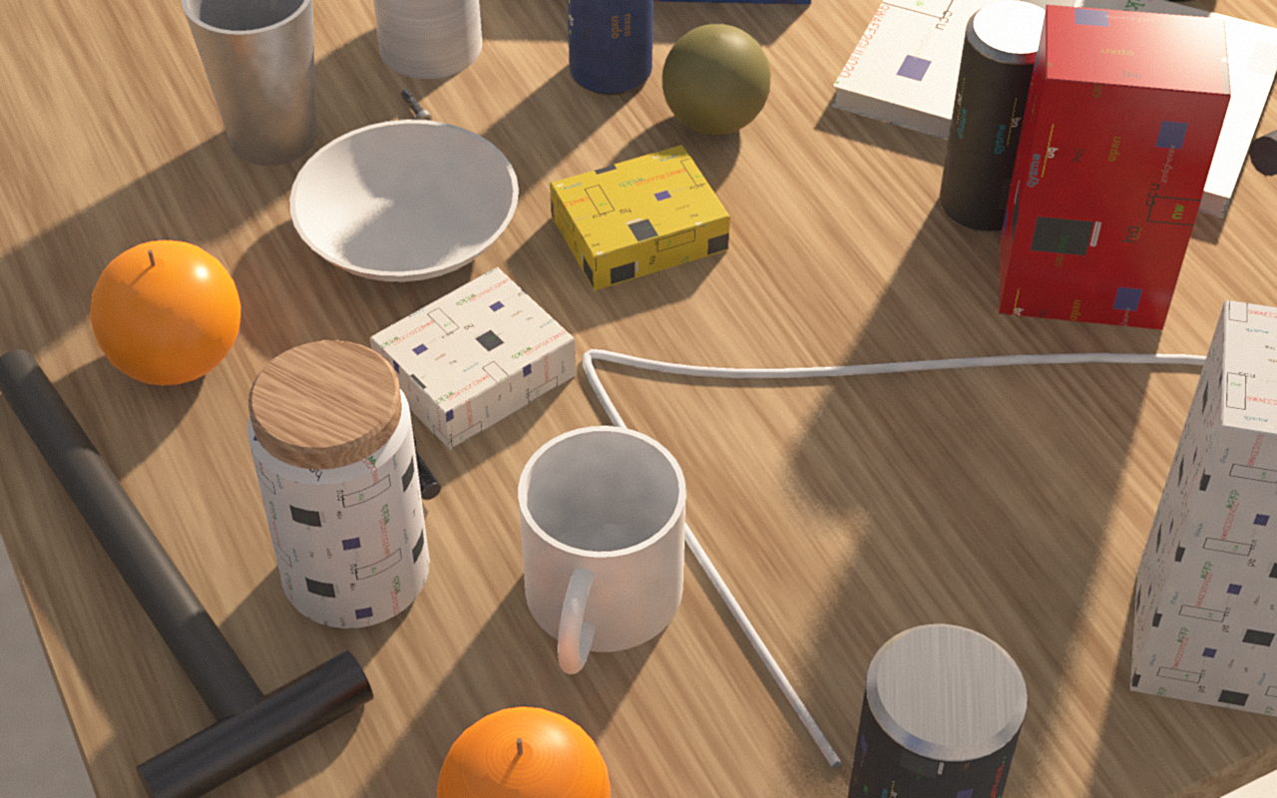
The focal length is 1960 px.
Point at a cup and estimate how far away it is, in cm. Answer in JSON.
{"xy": [259, 73], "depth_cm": 113.3}
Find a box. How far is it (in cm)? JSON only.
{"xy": [476, 356], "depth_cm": 105.1}
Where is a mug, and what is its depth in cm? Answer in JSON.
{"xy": [602, 513], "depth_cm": 100.4}
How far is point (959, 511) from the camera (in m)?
1.021
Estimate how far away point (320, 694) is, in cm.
91.8
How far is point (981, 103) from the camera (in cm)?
108.5
